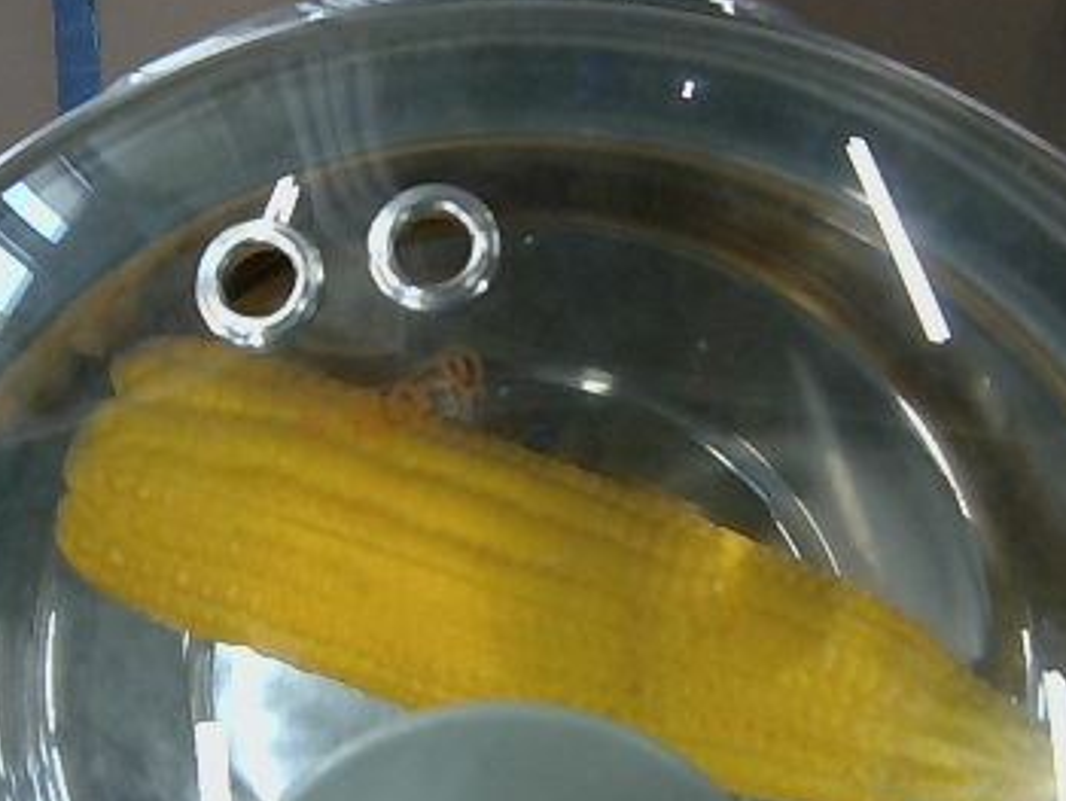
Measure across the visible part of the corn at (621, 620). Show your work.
Physical span ≈ 17.4 cm
Opposite edges: (79, 437), (1049, 765)
Span in pixels = √((1049 − 79)² + (765 − 437)²) = 1024 px
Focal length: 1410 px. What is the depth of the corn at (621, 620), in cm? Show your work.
Distance from the camera = focal length × physical span / span in pixels = 1410 × 17.4 / 1024 = 24.0 cm
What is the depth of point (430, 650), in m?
0.231
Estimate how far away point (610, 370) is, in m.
0.270
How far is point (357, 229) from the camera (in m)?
0.216
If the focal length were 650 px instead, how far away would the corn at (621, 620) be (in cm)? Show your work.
Distance from the camera = focal length × physical span / span in pixels = 650 × 17.4 / 1024 = 11.0 cm
